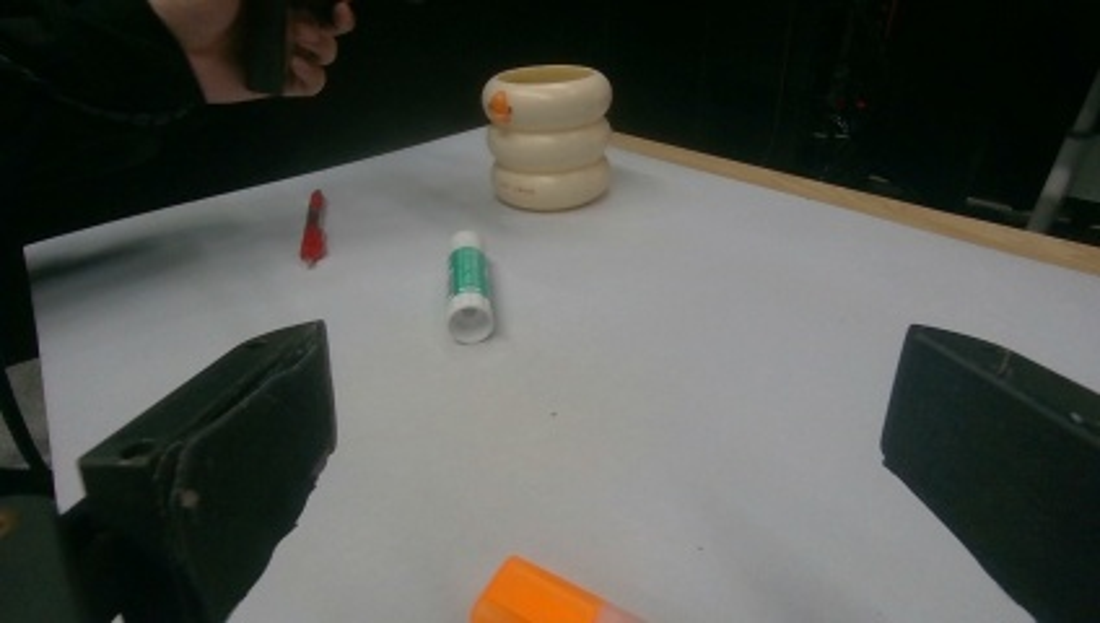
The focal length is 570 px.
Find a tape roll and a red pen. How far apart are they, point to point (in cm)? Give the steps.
Tape roll: at (540, 97), depth ≈ 41.1 cm
Red pen: at (315, 247), depth ≈ 41.5 cm
Difference across the image ≈ 19.9 cm
Depth difference = 41.5 - 41.1 = 0.4 cm
Distance = √(difference across the image² + depth difference²) = √(19.9² + 0.4²) = 19.9 cm
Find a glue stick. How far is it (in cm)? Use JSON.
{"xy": [468, 266], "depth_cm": 33.7}
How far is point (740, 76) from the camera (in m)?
1.448
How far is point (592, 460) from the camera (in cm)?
23.8
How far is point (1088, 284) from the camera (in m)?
0.331
